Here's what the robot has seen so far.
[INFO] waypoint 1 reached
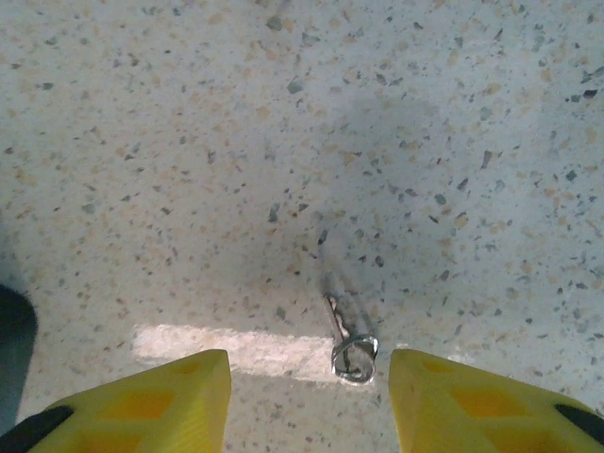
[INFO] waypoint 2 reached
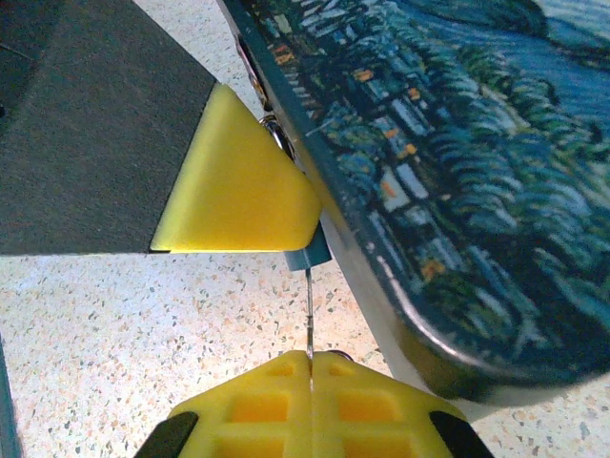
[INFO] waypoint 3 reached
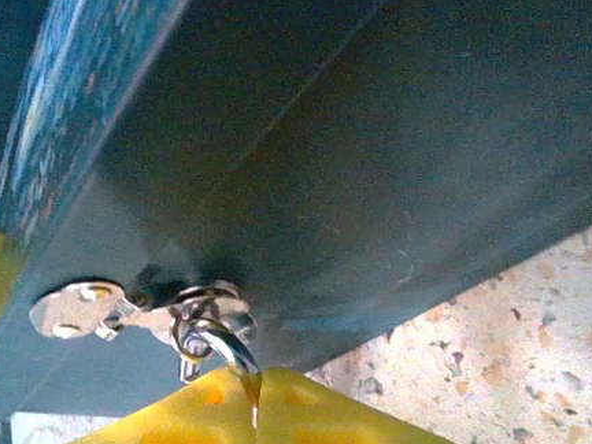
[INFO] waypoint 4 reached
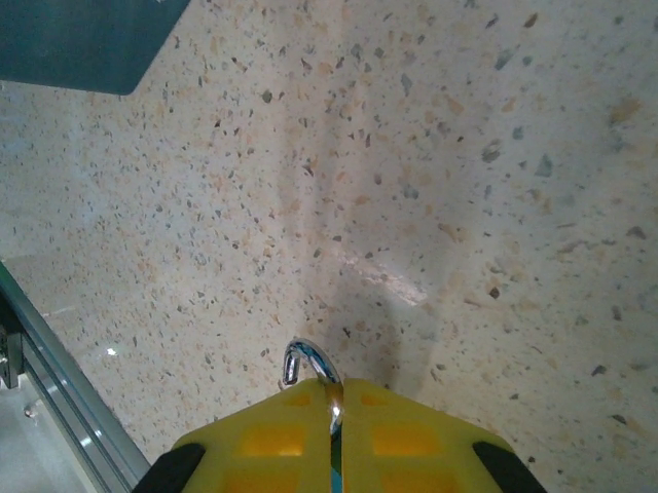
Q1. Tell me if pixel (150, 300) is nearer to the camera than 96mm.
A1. no

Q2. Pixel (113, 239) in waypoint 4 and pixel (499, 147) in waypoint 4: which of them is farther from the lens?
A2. Pixel (113, 239) in waypoint 4 is further away.

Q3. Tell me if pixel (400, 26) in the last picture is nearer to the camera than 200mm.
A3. yes

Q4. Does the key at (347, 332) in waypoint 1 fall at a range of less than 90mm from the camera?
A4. no

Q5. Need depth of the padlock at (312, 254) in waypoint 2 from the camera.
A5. 98mm, roughly.

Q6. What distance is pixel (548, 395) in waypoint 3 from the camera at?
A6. It's 87mm away.

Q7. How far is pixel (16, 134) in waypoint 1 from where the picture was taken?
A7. Close to 119mm.

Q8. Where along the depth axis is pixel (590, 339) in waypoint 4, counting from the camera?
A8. Pixel (590, 339) in waypoint 4 sits about 72mm away.

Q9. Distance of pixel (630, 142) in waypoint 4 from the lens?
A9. About 63mm.

